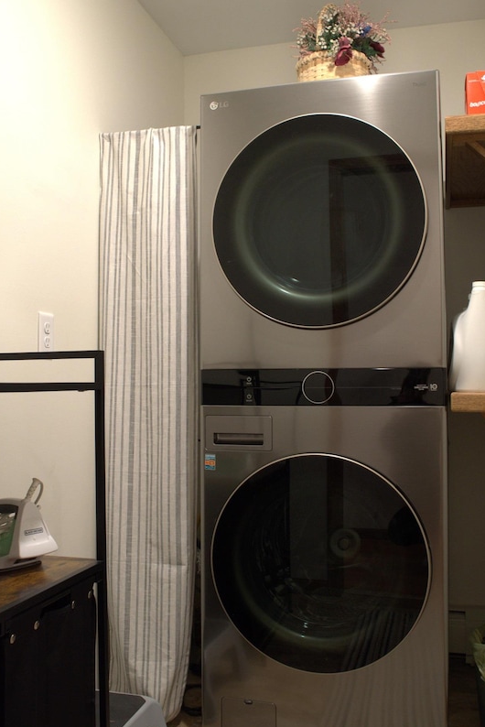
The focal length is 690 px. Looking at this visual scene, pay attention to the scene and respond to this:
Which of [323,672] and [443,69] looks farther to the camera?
[443,69]

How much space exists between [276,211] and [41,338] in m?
0.74

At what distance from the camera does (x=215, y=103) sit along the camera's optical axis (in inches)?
78.1

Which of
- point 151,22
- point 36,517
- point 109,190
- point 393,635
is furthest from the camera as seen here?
point 151,22

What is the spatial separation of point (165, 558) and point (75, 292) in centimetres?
84

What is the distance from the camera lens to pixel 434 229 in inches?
71.6

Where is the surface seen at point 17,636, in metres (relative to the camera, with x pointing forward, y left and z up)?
(1.13, 0.37, -0.45)

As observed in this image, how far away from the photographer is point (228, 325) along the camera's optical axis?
1956mm

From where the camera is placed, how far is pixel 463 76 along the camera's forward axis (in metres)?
2.65

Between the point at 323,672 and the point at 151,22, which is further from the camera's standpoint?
the point at 151,22

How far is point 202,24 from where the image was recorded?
2.66 metres

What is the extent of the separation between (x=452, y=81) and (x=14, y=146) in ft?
5.78

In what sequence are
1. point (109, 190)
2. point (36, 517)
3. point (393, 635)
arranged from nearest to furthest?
point (36, 517)
point (393, 635)
point (109, 190)

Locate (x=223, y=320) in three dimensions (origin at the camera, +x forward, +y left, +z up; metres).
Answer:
(1.96, 0.05, 0.12)

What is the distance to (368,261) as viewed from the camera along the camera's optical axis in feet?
6.13

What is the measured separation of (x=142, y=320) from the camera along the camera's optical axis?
213 centimetres

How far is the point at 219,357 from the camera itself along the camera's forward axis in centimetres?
196

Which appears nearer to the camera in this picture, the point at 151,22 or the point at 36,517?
the point at 36,517

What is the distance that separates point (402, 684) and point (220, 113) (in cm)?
164

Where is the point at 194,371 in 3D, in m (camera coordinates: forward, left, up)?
(2.17, 0.15, -0.02)

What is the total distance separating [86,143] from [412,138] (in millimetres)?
986

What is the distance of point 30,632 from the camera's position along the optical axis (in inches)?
46.0

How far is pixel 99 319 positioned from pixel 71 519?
2.04 ft
